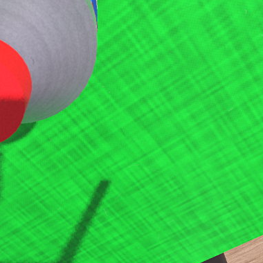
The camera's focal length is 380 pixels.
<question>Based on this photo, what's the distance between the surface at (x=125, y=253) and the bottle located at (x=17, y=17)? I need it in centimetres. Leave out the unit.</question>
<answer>29.2</answer>
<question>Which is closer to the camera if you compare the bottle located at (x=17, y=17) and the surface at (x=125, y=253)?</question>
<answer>bottle located at (x=17, y=17)</answer>
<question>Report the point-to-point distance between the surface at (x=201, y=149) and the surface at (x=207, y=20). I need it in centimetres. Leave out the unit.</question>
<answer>10.2</answer>
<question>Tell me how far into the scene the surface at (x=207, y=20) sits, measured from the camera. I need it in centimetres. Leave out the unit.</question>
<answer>25.3</answer>
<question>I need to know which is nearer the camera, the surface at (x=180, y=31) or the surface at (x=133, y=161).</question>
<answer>surface at (x=180, y=31)</answer>
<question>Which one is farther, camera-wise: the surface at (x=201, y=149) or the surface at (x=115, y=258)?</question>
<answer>surface at (x=115, y=258)</answer>
